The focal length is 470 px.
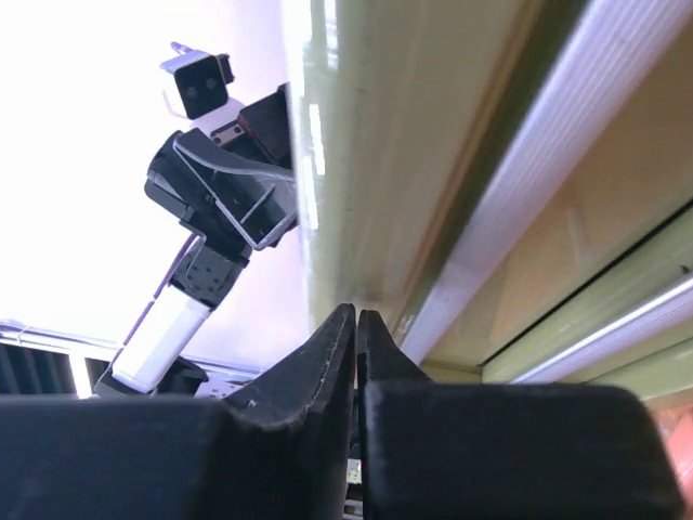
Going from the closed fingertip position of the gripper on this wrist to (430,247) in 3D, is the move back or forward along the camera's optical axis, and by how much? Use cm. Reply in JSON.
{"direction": "back", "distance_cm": 3.3}

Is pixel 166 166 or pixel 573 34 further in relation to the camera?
pixel 166 166

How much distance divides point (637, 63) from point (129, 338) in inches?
23.31

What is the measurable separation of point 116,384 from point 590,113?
0.617 m

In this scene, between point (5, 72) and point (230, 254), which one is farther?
point (5, 72)

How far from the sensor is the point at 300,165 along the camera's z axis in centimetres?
10.3

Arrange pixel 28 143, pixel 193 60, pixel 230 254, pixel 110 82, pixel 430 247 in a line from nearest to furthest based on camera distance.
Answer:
pixel 430 247, pixel 193 60, pixel 230 254, pixel 110 82, pixel 28 143

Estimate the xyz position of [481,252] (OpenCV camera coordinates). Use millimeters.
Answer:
(33, -2, 113)

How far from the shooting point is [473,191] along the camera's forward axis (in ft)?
0.315

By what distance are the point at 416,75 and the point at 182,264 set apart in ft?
1.523

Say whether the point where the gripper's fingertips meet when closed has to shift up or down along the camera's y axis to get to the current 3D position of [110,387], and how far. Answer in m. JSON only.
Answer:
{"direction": "down", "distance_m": 0.137}

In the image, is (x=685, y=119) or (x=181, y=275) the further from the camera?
(x=181, y=275)

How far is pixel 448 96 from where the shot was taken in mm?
73

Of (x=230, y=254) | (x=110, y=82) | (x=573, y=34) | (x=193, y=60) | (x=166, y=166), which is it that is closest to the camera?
(x=573, y=34)

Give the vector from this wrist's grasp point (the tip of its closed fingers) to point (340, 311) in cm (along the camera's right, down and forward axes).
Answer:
(-0.5, -0.3, -2.3)

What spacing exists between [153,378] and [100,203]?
40.4 centimetres

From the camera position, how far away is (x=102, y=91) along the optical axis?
0.729 metres

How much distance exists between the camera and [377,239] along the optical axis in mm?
112

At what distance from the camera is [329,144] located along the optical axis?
0.088 meters

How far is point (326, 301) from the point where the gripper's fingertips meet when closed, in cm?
1.1

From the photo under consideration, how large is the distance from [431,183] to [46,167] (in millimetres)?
898

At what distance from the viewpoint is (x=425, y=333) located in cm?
16.4

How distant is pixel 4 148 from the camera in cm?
79.9

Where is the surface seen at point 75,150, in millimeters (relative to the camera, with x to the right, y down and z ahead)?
(-444, -181, 786)

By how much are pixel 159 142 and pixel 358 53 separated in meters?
0.765

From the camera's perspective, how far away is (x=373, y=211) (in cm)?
10.2

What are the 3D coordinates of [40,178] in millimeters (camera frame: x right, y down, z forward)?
(-521, -140, 822)
